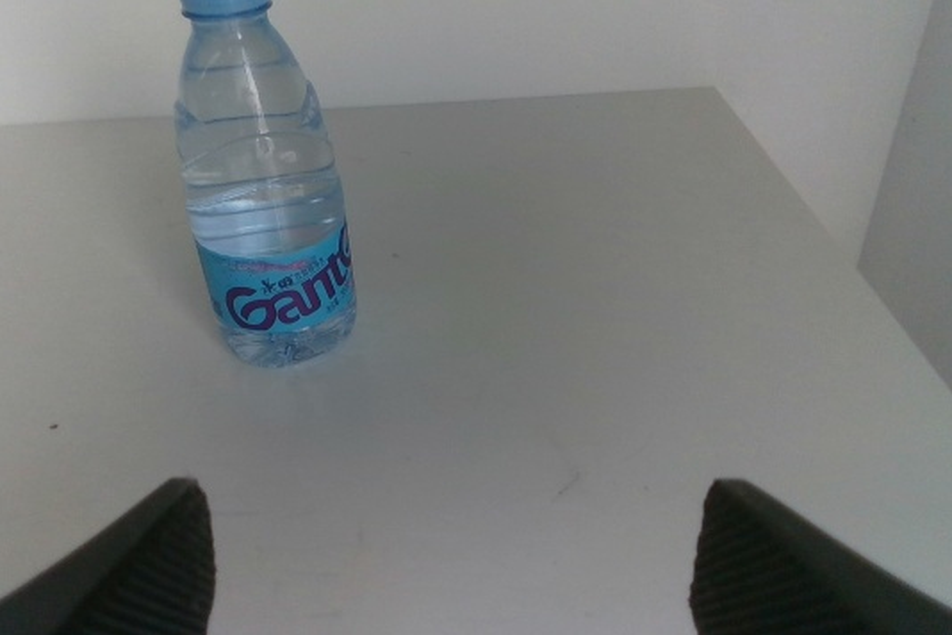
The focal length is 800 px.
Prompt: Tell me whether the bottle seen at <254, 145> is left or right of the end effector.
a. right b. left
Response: b. left

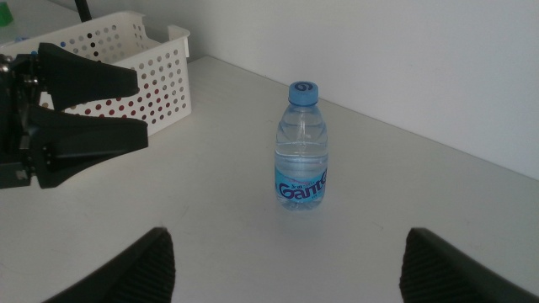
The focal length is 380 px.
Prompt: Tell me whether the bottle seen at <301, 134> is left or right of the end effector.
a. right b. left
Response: a. right

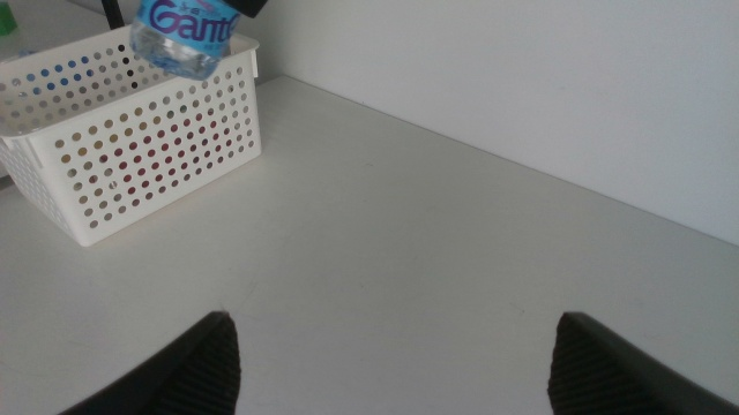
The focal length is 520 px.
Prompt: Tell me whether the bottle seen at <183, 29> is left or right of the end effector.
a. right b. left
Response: b. left

